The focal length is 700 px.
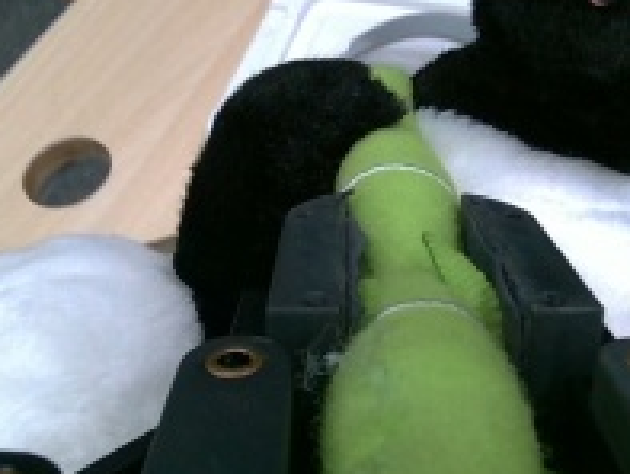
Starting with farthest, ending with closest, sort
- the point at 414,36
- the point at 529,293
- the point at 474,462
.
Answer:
the point at 414,36 > the point at 529,293 > the point at 474,462

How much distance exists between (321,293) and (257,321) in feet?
0.048

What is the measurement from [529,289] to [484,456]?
27mm

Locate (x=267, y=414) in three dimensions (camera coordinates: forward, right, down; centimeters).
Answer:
(6.6, -0.4, 1.7)

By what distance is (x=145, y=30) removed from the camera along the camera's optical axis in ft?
1.475

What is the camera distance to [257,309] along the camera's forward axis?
96 mm

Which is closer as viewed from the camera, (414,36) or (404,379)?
(404,379)

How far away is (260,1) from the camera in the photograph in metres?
0.455

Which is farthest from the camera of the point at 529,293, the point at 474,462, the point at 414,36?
the point at 414,36

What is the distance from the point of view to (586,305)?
0.256 ft

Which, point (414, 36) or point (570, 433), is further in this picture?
point (414, 36)

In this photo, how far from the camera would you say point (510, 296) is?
83mm

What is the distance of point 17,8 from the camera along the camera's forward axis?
1504 mm

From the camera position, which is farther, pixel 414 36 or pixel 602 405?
pixel 414 36

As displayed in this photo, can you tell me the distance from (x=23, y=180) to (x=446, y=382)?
371mm

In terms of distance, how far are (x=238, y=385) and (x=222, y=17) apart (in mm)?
413

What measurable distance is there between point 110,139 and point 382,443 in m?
0.367

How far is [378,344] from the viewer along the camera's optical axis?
73mm

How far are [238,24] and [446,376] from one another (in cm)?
41.1

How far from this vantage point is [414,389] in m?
0.066

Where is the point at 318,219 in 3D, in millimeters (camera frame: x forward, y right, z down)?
(100, 1, -3)

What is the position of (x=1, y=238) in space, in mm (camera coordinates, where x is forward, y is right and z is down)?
(370, -164, 1)

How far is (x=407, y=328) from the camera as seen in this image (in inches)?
2.95
